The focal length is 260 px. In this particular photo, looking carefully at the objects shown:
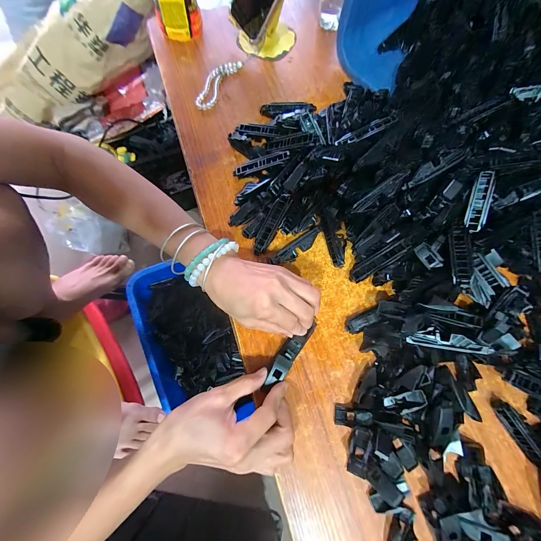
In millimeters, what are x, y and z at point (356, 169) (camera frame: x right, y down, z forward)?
(102, -121, 305)

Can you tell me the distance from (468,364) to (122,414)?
50.7 cm

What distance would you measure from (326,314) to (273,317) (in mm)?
96

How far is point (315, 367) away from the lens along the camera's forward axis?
11.54 inches

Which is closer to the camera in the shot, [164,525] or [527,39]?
[527,39]

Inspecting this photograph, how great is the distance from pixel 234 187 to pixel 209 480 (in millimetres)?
851

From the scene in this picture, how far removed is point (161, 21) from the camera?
15.80 inches

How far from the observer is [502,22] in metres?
0.38

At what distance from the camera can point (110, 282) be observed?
517 mm

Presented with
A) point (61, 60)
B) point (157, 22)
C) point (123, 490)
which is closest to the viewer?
point (123, 490)

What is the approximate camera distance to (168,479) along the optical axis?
0.74 m

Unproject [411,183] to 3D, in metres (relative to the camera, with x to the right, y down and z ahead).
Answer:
(0.168, -0.104, 0.305)

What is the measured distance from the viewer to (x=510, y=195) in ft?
1.05

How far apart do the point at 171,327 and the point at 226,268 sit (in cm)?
44.9

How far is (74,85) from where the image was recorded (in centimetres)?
65.5

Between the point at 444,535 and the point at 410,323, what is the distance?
194 mm

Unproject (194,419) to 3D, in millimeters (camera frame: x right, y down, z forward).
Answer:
(-66, 130, 223)

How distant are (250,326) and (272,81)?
39.2 cm

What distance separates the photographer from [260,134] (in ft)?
1.19

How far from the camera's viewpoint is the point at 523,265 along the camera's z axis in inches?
12.70

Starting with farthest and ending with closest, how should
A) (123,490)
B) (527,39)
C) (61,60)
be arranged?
(61,60), (527,39), (123,490)

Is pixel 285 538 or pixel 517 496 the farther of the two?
pixel 285 538
